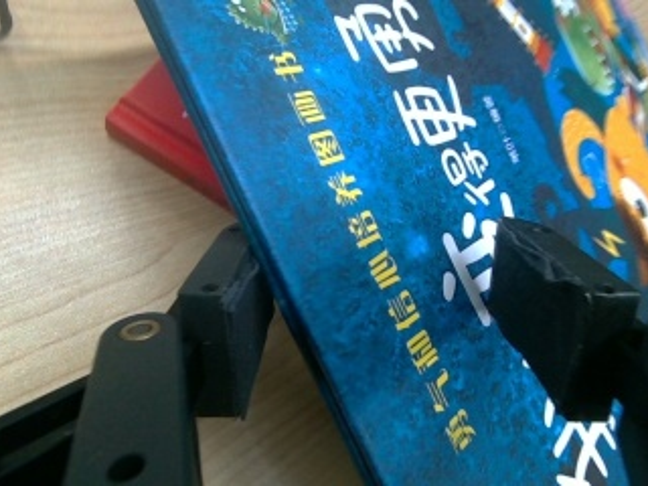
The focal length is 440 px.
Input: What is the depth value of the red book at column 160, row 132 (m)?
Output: Roughly 0.137 meters from the viewpoint.
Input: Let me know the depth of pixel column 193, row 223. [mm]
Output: Close to 145 millimeters.
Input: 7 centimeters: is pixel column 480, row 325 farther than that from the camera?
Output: Yes
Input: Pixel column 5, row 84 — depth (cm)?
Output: It's about 13.2 centimeters away.
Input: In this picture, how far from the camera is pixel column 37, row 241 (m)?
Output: It's about 0.126 meters away.
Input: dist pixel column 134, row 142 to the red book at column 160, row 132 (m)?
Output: Somewhere around 0.009 meters.
